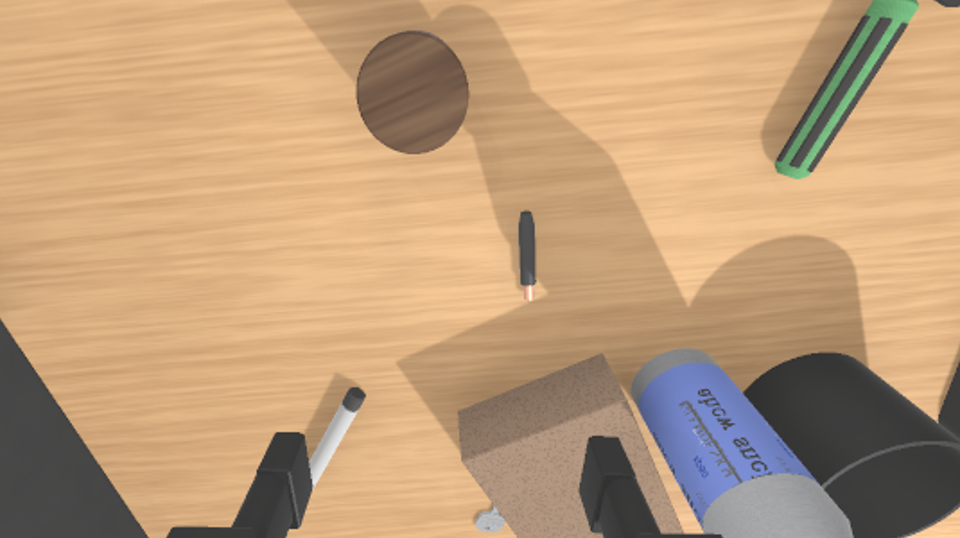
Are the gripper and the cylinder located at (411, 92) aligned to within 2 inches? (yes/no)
No
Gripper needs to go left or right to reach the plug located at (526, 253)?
right
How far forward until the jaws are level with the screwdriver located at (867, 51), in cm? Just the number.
12
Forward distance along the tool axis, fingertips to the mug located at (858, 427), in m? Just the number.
0.09
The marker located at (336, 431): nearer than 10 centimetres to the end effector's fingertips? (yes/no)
No
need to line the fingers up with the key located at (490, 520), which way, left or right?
right
